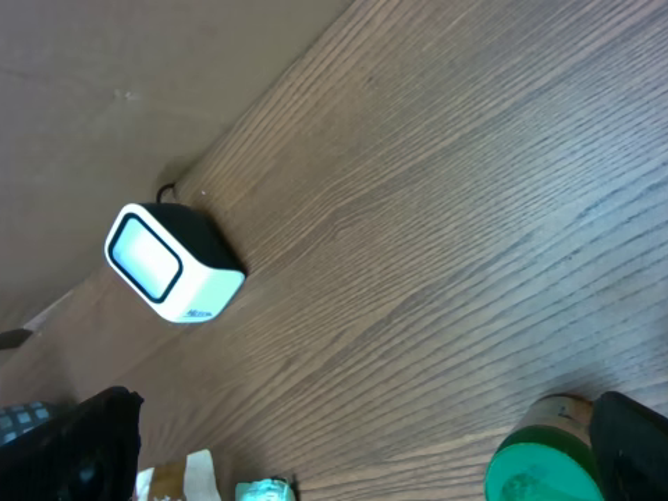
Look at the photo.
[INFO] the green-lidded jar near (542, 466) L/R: right
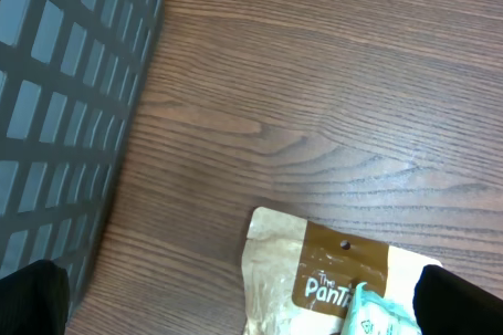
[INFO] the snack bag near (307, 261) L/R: right
